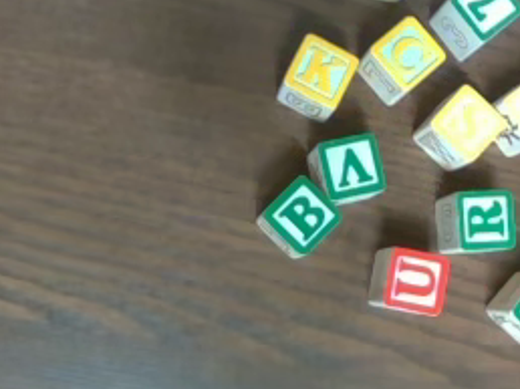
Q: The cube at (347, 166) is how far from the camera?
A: 32.9 cm
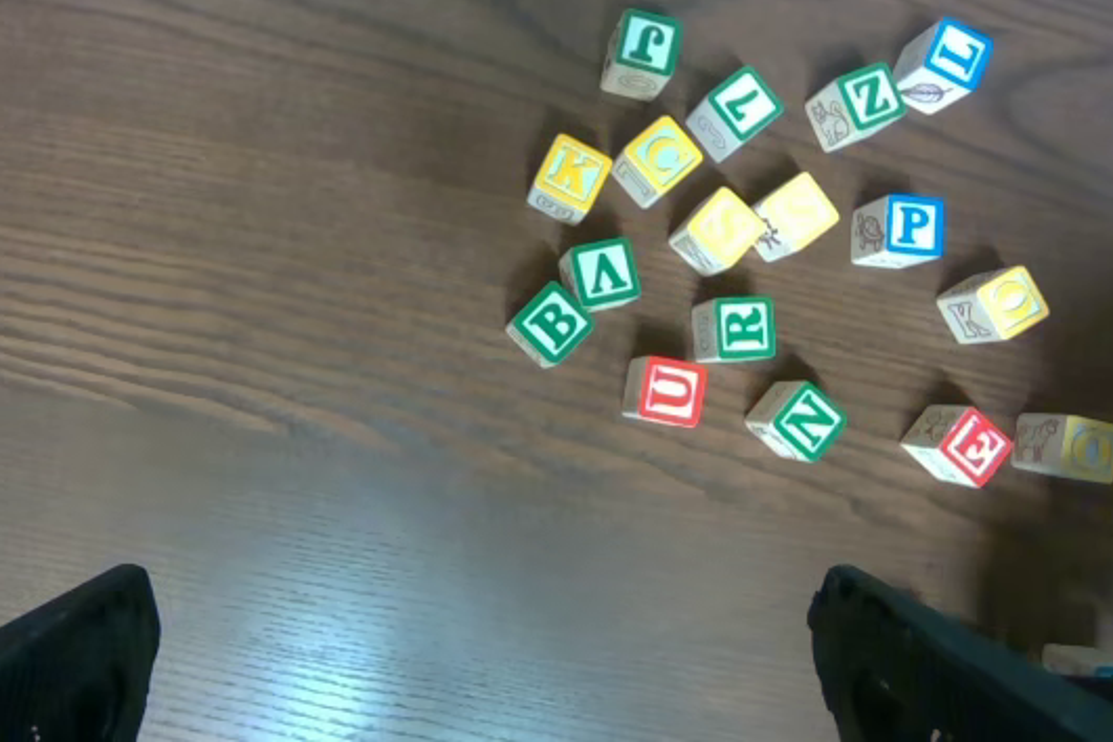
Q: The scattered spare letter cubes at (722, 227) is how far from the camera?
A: 33.4 cm
